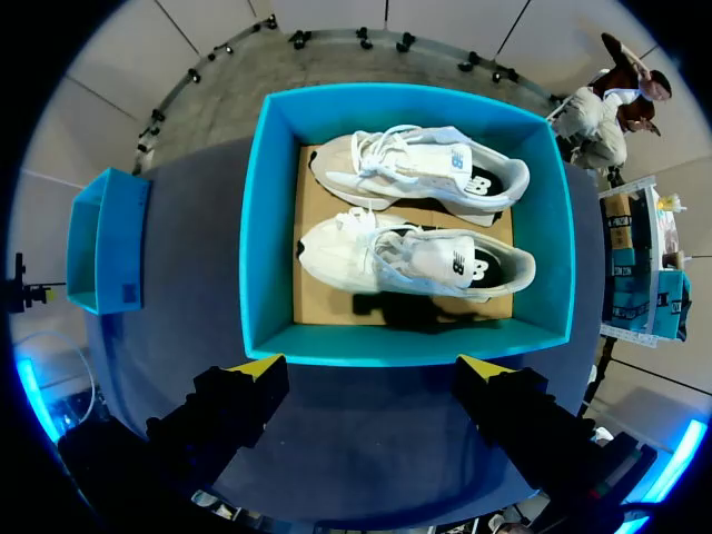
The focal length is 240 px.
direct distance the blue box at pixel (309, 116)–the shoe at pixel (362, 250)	19.8 centimetres
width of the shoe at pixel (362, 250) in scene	7.1 centimetres
